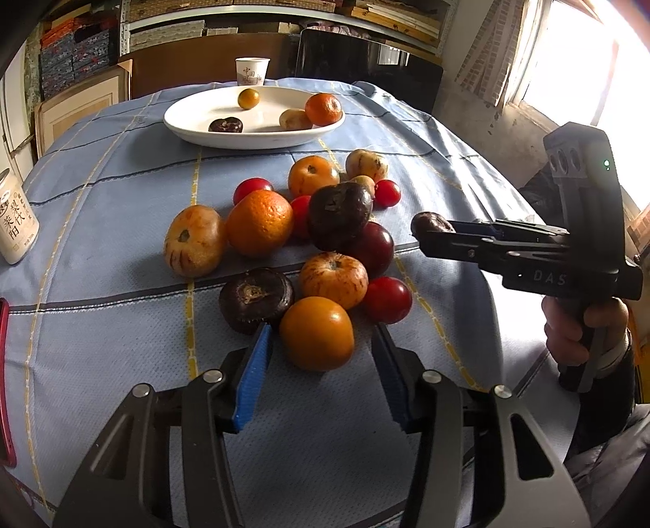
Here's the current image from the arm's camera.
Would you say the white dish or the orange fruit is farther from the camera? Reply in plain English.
Checking the white dish against the orange fruit, the farther from the camera turns out to be the white dish.
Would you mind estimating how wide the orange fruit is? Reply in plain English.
To grasp the orange fruit, the gripper must open about 34 mm.
